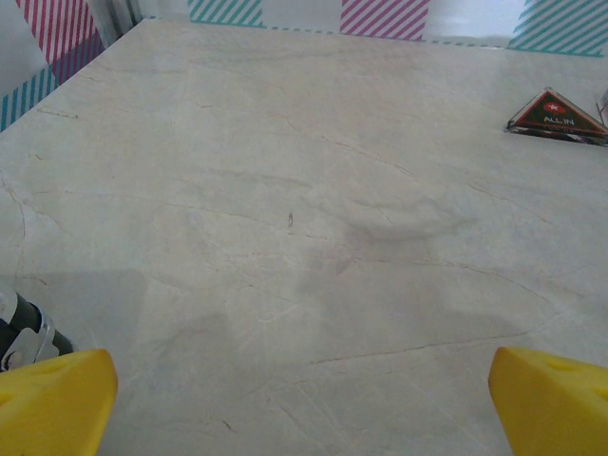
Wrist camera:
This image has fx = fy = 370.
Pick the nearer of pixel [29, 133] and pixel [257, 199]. pixel [257, 199]
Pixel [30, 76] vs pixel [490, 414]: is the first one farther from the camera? yes
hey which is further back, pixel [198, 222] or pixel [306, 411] pixel [198, 222]
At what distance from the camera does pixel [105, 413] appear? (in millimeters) 90
